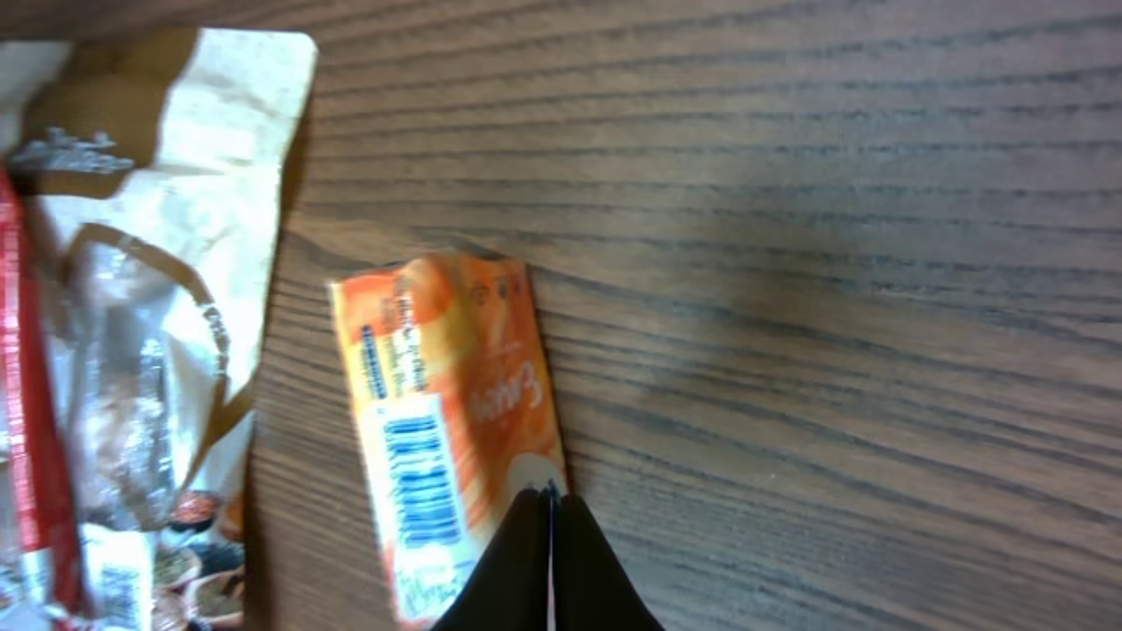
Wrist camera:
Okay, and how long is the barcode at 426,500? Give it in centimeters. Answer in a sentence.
The object referred to as the barcode at 426,500 is roughly 2.6 cm long.

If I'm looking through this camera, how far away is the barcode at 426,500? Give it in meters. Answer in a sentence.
In this image, the depth of the barcode at 426,500 is roughly 0.114 m.

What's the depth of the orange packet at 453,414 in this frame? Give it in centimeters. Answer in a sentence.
The orange packet at 453,414 has a depth from the camera of 11.4 cm.

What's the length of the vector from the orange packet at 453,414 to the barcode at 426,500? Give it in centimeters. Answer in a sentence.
Between the orange packet at 453,414 and the barcode at 426,500, the distance is 1.8 cm.

